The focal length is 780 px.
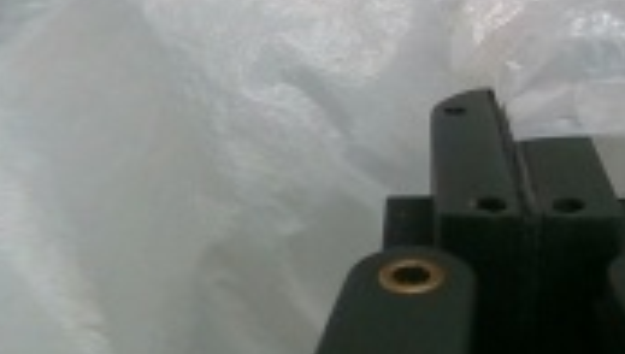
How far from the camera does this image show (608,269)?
0.07m

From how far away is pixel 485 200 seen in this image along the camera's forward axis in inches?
3.39

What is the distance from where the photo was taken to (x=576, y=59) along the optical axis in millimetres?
116

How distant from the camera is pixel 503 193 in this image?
8.6cm

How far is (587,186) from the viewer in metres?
0.09

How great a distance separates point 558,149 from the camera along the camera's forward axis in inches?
3.85
